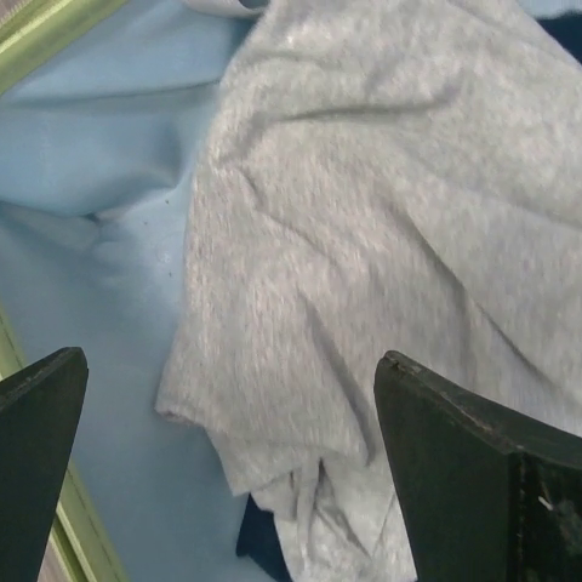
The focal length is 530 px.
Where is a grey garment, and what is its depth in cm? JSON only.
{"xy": [455, 212], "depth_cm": 21.1}
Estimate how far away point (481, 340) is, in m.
0.21
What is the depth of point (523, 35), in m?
0.21
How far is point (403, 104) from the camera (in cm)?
23.0
